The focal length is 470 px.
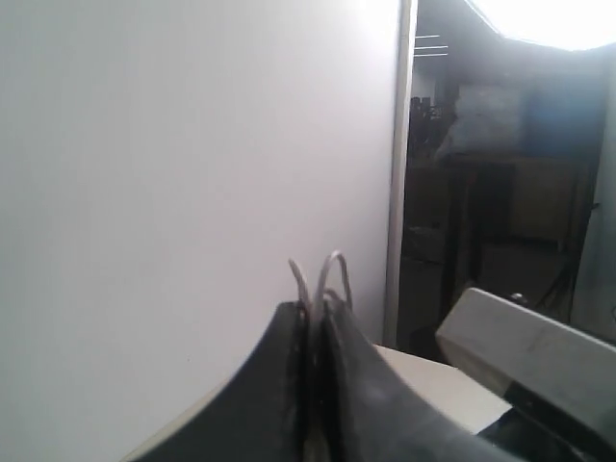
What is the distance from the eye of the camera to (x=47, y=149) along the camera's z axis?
0.499 meters

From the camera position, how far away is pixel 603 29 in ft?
4.137

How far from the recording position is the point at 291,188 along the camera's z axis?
3.104 feet

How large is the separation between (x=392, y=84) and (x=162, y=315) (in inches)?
37.87

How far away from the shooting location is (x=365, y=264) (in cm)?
136.2

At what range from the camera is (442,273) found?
9.242 ft

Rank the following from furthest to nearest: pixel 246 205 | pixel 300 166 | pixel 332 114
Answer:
pixel 332 114 > pixel 300 166 > pixel 246 205

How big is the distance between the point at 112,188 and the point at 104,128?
0.071m

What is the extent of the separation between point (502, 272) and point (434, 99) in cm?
106.9

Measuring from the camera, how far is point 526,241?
265.1 centimetres

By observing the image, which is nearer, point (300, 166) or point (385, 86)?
point (300, 166)

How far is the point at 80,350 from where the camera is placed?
1.859 feet

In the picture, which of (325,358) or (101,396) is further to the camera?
(101,396)

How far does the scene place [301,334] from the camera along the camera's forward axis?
100mm

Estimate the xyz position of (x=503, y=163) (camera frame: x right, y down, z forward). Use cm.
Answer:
(106.3, -25.1, 256.6)

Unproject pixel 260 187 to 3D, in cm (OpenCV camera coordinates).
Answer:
(-8.3, -4.1, 84.8)

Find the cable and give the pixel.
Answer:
[320,278]

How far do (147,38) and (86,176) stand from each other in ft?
0.619
